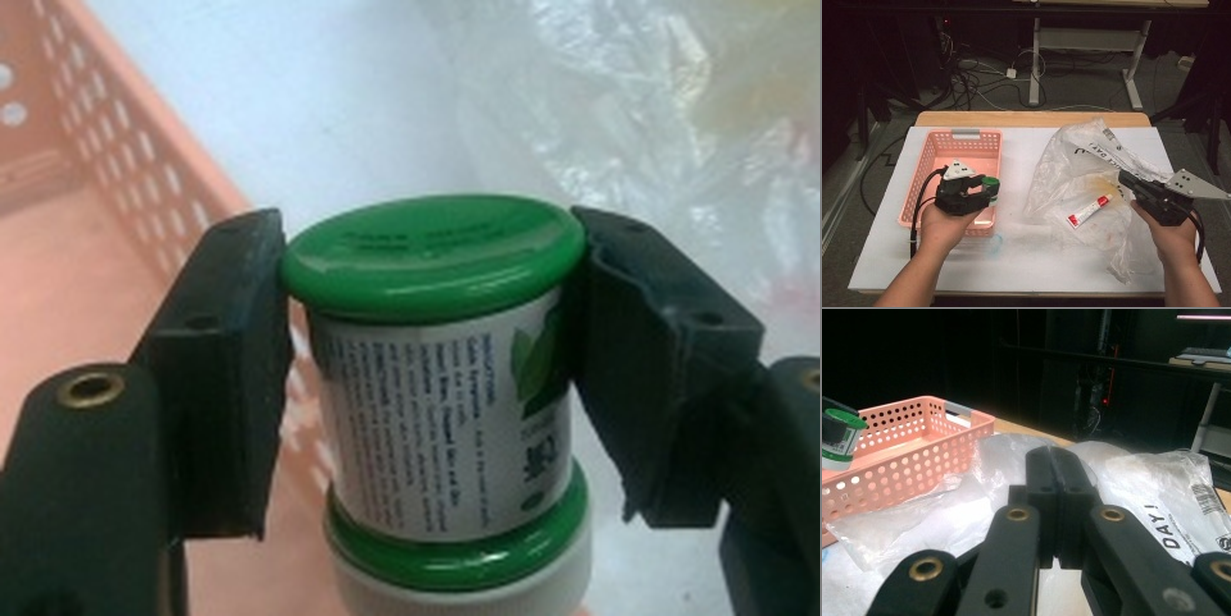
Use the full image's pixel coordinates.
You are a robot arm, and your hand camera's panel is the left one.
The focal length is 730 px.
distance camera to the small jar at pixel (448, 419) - 3.3 inches
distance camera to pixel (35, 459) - 2.4 inches
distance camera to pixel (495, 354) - 3.2 inches
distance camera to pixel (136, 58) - 12.5 inches
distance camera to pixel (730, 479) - 2.7 inches
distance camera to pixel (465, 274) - 3.1 inches
